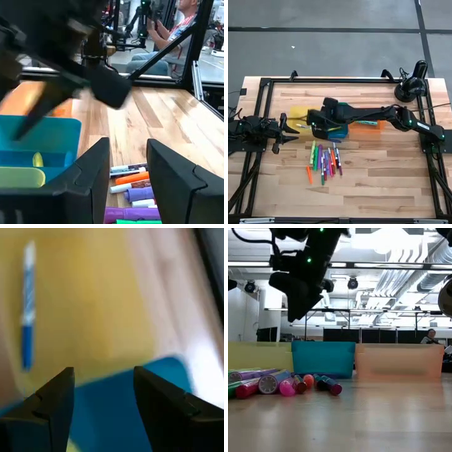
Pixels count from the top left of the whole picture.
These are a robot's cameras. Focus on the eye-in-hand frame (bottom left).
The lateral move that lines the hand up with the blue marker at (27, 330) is 7 centimetres left.
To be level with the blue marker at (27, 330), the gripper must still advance 11 centimetres.
